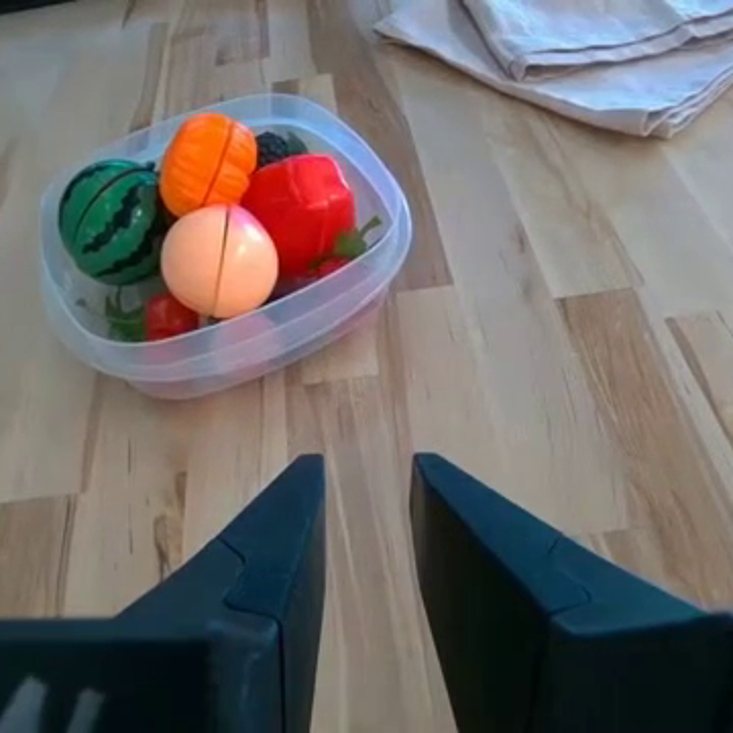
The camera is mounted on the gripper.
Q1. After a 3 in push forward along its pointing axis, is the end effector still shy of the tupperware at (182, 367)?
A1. Yes

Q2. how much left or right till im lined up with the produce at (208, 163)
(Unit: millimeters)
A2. Left by 58 mm

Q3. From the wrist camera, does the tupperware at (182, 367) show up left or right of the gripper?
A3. Left

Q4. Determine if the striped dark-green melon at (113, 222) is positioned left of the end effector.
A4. Yes

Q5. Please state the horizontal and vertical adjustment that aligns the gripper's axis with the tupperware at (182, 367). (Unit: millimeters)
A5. Left by 65 mm / down by 37 mm

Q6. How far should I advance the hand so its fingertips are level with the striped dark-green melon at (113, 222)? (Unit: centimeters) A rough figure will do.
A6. 21 cm

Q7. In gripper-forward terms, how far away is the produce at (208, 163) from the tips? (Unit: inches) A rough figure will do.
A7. 8 in

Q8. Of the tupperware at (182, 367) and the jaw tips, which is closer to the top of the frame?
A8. The tupperware at (182, 367)

